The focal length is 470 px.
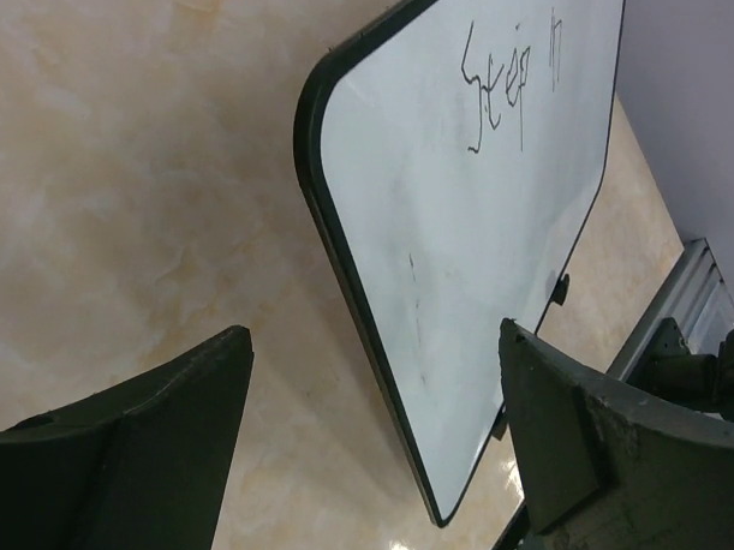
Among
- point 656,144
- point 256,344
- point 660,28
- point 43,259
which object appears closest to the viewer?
point 43,259

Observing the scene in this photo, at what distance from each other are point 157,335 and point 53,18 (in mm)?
190

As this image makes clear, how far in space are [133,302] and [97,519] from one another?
20.6cm

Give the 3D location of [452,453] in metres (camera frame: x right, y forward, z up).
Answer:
(0.050, 0.276, -0.105)

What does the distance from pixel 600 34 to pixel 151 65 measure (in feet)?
1.06

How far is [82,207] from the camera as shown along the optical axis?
0.25 m

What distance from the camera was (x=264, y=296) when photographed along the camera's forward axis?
29.9 centimetres

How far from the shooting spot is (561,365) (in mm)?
102

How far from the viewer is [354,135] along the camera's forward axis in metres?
0.13

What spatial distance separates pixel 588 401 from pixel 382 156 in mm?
93

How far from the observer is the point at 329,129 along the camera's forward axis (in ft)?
0.40

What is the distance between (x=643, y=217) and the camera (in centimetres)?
62.5

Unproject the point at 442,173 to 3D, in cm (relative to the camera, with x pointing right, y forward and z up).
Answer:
(3.0, 18.4, 4.0)

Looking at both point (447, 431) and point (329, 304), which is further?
point (329, 304)

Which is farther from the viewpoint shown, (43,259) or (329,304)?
(329,304)

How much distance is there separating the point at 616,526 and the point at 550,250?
1.085 feet

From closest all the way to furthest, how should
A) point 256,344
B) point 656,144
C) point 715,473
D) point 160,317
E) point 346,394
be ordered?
point 715,473 < point 160,317 < point 256,344 < point 346,394 < point 656,144

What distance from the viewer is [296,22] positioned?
0.36m

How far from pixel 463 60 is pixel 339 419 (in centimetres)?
23.0

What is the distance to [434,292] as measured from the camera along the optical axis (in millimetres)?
205

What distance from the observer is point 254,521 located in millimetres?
268

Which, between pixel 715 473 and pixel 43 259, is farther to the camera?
pixel 43 259

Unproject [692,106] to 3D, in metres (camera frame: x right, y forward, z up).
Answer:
(0.453, 0.644, 0.235)
